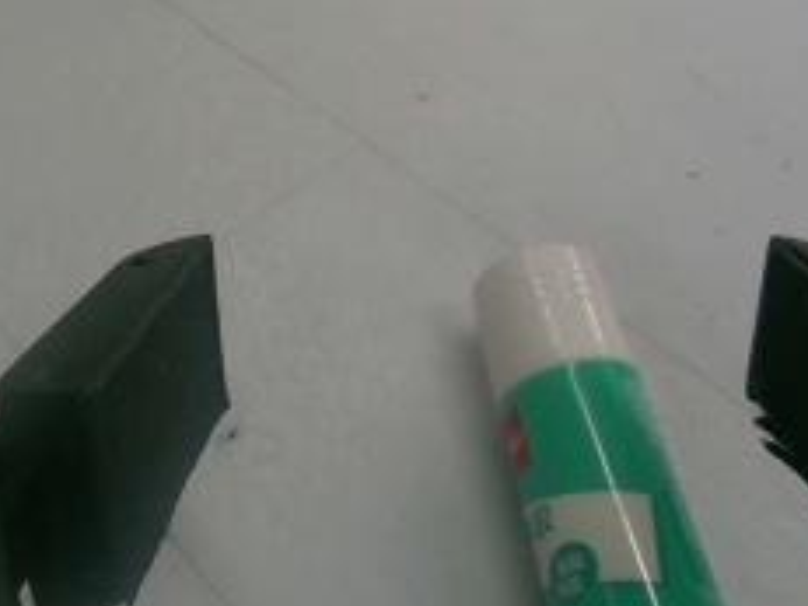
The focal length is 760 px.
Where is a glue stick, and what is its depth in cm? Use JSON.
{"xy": [596, 481], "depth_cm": 11.6}
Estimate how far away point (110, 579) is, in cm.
6.8
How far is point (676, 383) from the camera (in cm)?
15.6
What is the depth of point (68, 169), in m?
0.188
